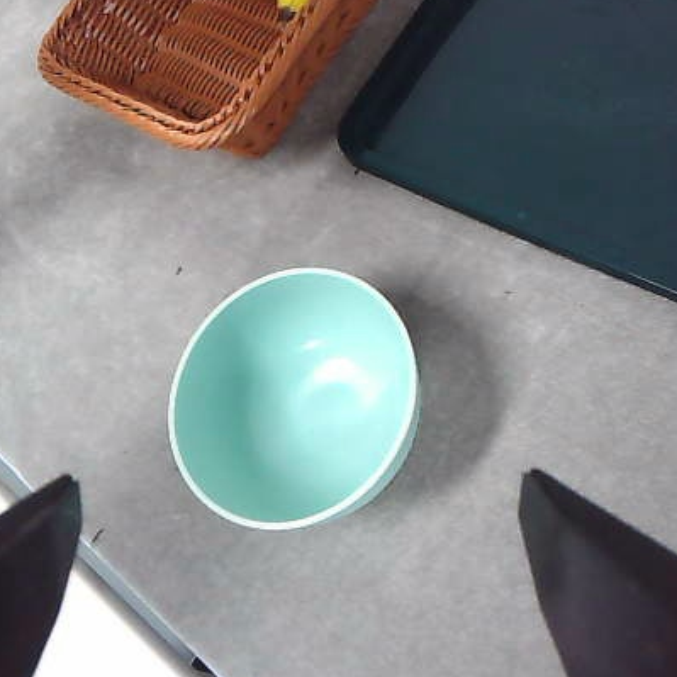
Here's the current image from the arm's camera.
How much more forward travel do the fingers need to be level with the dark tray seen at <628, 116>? 0.282 meters
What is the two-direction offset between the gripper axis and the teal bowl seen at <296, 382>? left 0.003 meters; down 0.098 meters
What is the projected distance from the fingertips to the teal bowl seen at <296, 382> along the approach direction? 0.237 meters
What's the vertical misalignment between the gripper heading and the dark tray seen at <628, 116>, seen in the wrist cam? up 0.026 meters
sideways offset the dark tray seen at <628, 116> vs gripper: right 0.161 meters
